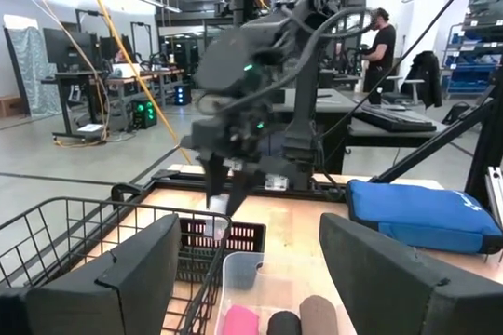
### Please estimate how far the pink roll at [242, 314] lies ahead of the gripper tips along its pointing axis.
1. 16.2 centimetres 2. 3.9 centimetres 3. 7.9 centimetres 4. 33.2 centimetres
1. 16.2 centimetres

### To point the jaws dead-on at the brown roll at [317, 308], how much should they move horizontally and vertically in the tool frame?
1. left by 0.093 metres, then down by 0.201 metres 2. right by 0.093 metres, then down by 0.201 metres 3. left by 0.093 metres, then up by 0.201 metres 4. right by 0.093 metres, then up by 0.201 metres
2. right by 0.093 metres, then down by 0.201 metres

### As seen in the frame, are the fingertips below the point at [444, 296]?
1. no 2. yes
1. no

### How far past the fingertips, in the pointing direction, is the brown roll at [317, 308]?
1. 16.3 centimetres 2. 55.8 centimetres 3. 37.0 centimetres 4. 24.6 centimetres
1. 16.3 centimetres

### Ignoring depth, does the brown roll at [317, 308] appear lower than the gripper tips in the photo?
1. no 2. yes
2. yes

